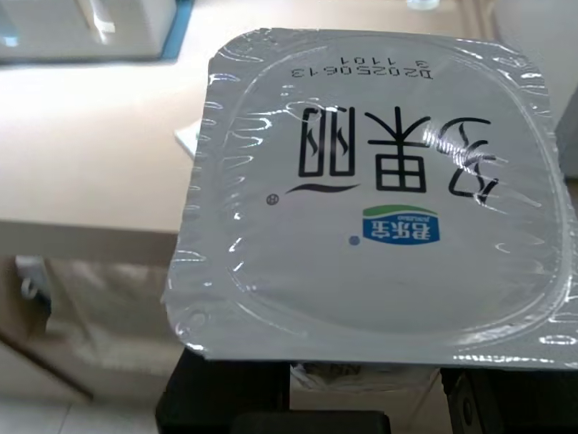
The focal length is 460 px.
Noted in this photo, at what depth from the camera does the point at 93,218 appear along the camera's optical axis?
20.54 inches

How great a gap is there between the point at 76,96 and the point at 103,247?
241 mm

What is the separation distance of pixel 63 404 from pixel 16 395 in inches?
5.01

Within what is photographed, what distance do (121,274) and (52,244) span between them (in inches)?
12.94

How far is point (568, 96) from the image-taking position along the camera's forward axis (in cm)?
41.1

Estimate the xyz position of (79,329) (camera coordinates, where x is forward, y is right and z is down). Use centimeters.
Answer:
(95.1, -41.6, 22.4)

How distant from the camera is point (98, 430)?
4.039 feet

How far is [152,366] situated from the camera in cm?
93.1

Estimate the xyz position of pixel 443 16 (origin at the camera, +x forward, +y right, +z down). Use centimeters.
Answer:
(71.5, 24.3, -31.6)

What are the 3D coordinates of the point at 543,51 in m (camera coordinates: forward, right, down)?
(0.472, 0.269, -0.175)

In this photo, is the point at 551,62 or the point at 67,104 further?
the point at 67,104

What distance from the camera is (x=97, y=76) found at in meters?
0.678

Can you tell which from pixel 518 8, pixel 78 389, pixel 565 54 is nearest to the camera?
pixel 565 54

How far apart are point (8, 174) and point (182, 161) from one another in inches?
8.25

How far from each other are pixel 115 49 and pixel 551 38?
0.568m

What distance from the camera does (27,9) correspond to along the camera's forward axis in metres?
0.641

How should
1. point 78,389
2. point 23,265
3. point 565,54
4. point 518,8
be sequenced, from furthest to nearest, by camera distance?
1. point 78,389
2. point 23,265
3. point 518,8
4. point 565,54

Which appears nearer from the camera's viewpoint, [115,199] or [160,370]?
[115,199]

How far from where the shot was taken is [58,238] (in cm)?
54.8

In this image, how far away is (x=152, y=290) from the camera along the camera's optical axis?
0.887 m

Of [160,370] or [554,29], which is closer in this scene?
[554,29]

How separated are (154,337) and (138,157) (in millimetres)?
487

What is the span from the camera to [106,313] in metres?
0.935
